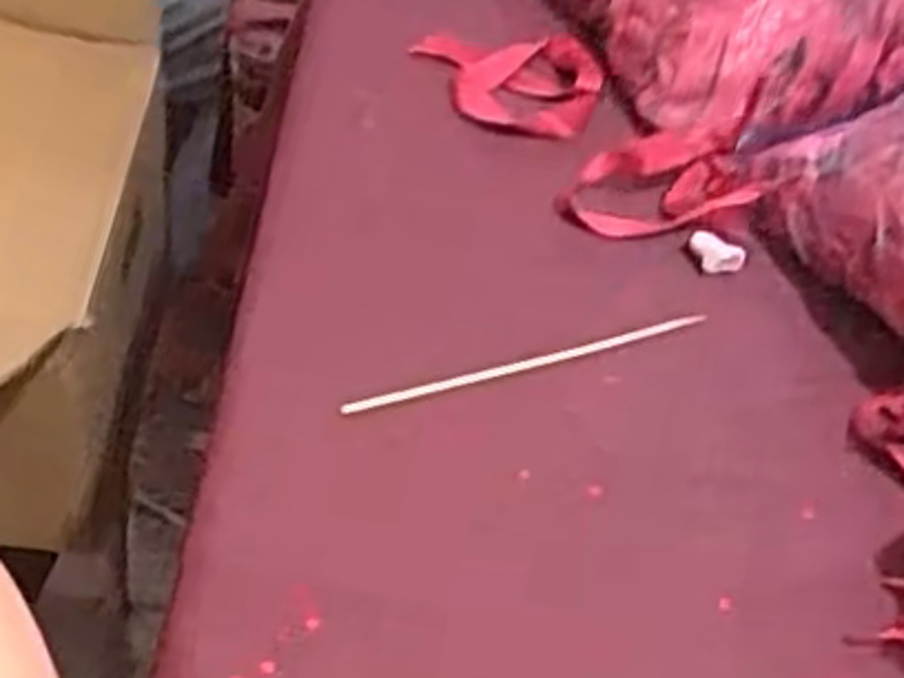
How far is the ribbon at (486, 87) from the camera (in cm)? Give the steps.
Edges: (408, 52), (591, 52)
Real size ≈ 10.7 cm
Apparent size = 591 − 408 = 183 px
Focal length ≈ 1330 px
Depth = focal length × real size ÷ apparent size = 1330 × 10.7 ÷ 183 = 77.8 cm
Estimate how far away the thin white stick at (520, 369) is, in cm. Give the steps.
Edges: (340, 411), (707, 318)
Real size ≈ 18.1 cm
Apparent size = √((707 − 340)² + (411 − 318)²) = 379 px
Depth = focal length × real size ÷ apparent size = 1330 × 18.1 ÷ 379 = 63.5 cm
